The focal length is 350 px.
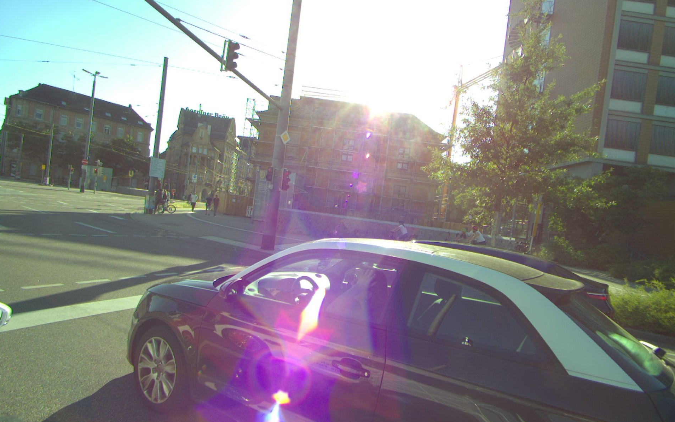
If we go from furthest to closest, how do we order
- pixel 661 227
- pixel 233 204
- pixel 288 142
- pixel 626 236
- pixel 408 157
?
pixel 408 157 → pixel 233 204 → pixel 626 236 → pixel 661 227 → pixel 288 142

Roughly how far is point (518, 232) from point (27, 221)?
43.5m

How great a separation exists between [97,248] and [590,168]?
30.9 meters

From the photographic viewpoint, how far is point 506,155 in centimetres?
943

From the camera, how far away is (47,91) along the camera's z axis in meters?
74.7

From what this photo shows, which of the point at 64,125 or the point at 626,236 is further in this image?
the point at 64,125

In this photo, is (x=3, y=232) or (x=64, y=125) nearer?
(x=3, y=232)

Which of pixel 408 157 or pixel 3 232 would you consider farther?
pixel 408 157

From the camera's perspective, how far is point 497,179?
904 cm

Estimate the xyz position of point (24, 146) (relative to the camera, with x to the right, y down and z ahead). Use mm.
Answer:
(-57525, -11329, 64882)

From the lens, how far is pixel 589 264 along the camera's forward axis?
21789 mm

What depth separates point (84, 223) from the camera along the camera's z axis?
1464 cm

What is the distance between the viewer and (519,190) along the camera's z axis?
8702mm

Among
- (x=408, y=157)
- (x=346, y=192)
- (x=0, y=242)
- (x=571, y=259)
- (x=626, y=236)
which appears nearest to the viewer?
(x=0, y=242)

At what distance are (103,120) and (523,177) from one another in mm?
92295

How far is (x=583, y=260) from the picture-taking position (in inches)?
872

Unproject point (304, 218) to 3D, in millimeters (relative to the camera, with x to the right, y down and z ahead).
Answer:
(-2024, 432, 21140)

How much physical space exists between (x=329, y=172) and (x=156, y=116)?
17.8 meters

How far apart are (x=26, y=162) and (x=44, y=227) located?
79.6m

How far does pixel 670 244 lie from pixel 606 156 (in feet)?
74.0

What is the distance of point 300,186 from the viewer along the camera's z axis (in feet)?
103

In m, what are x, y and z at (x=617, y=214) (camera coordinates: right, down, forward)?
(17.48, 0.21, 21.73)

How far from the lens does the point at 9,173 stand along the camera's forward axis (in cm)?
7007
